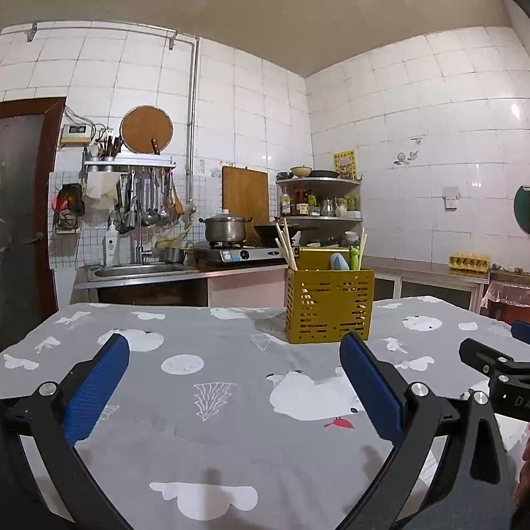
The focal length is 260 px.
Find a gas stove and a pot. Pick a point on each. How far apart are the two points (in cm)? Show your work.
Gas stove: at (245, 255), depth ≈ 139.8 cm
Pot: at (224, 227), depth ≈ 147.4 cm
Gap in the image plane ≈ 20.2 cm
Depth gap = 147.4 - 139.8 = 7.6 cm
Straight-line distance = √(gap in the image plane² + depth gap²) = √(20.2² + 7.6²) = 21.6 cm
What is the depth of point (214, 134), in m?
1.789
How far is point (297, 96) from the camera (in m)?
2.235
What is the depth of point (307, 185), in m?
2.083
